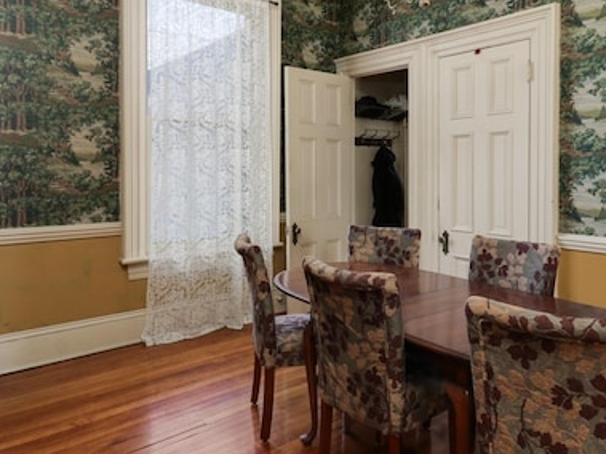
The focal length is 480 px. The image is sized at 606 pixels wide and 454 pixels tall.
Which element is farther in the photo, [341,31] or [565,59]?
[341,31]

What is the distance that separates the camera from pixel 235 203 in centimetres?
393

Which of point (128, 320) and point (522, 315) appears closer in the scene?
point (522, 315)

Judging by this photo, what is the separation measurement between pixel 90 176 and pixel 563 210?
3.19 metres

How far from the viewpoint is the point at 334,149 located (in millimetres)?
4319

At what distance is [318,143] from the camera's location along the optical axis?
13.7ft

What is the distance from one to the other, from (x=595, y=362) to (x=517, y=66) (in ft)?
8.40

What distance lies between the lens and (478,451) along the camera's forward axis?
1.48 meters

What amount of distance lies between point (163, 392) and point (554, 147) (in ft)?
9.37

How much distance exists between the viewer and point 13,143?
301 cm

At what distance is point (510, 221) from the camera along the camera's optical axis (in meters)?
3.32

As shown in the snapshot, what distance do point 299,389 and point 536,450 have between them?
5.80 feet

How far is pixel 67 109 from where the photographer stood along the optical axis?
10.5 feet

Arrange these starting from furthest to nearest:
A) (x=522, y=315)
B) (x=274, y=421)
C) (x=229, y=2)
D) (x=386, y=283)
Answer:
(x=229, y=2)
(x=274, y=421)
(x=386, y=283)
(x=522, y=315)

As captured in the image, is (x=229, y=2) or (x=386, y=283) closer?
(x=386, y=283)

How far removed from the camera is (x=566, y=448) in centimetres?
130

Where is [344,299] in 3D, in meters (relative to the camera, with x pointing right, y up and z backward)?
(0.15, -0.26, -1.74)

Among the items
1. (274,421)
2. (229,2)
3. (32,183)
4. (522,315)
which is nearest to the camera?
(522,315)

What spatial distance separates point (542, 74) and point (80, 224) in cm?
327

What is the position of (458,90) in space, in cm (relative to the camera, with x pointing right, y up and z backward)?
(119, 105, -358)

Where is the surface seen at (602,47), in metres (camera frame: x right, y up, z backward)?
(1.82, 1.10, -2.83)

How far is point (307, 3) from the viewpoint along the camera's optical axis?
431 cm

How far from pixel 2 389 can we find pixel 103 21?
2.46 meters
